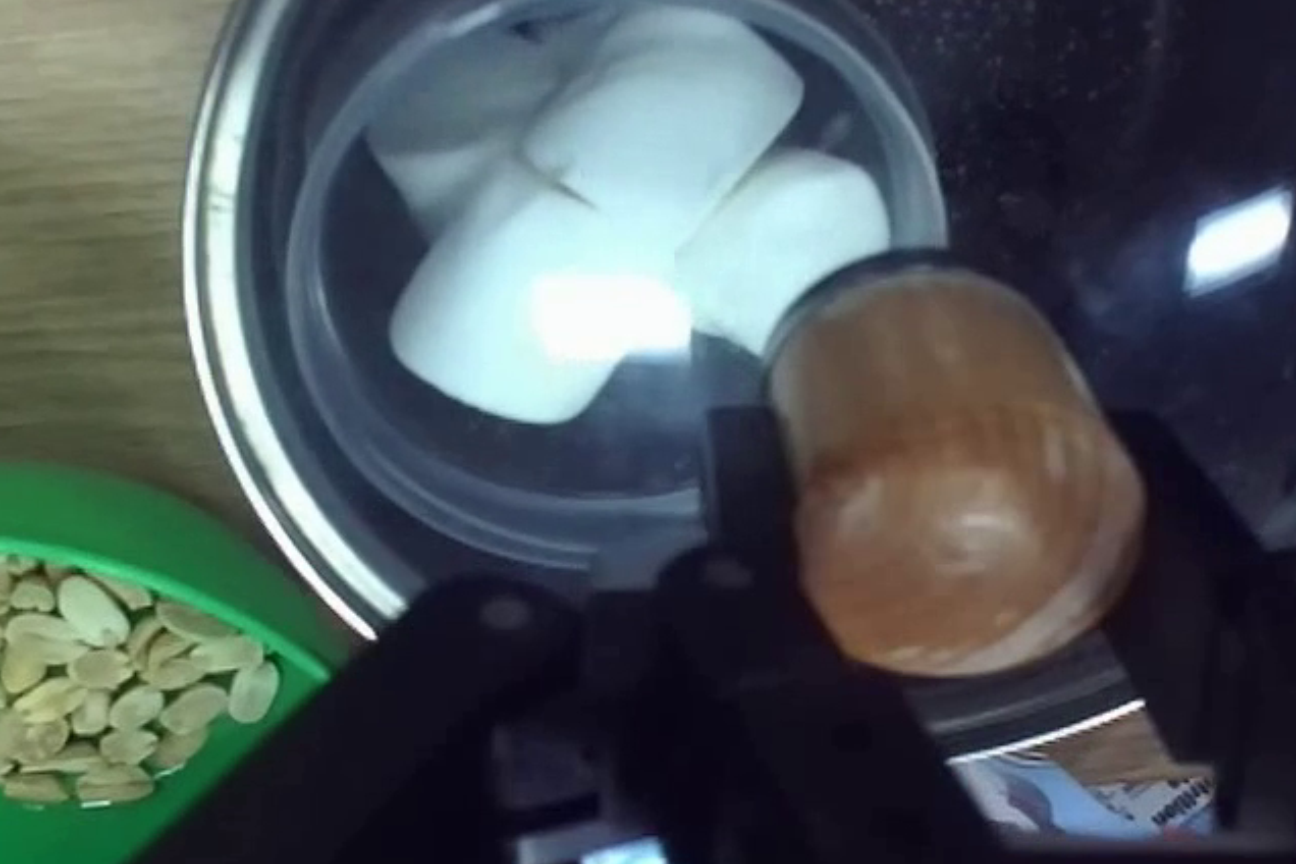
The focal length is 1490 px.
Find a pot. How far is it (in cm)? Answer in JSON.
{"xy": [1268, 102], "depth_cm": 19.1}
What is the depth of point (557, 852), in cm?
11.9
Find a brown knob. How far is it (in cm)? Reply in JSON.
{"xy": [968, 516], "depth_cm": 14.8}
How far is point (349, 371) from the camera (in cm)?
19.8
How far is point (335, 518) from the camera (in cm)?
19.6
